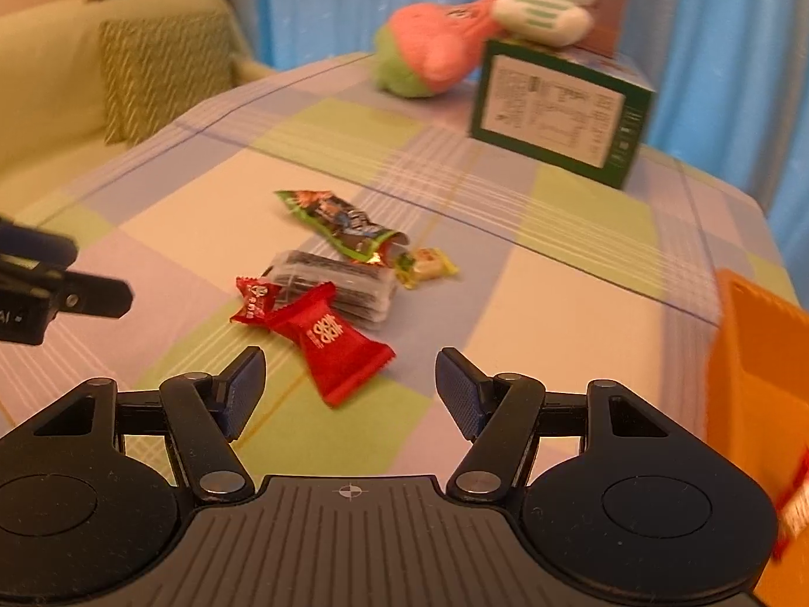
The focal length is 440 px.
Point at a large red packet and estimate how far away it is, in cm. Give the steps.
Location: (336, 344)
Edges: (292, 301), (365, 383)
Apparent size = sqrt((365 - 292)**2 + (383 - 301)**2) = 110 px
Real size ~ 6.3 cm
Distance from the camera = focal length * real size / apparent size = 440 * 6.3 / 110 = 25.2 cm
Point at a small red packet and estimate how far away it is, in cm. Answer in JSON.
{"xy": [253, 300], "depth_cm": 26.7}
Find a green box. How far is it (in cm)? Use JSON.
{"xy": [561, 118], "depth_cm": 43.1}
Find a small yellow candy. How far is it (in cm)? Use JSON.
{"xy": [426, 265], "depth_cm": 31.0}
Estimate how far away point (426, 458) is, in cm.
20.9
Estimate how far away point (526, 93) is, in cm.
43.8
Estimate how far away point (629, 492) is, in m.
0.048
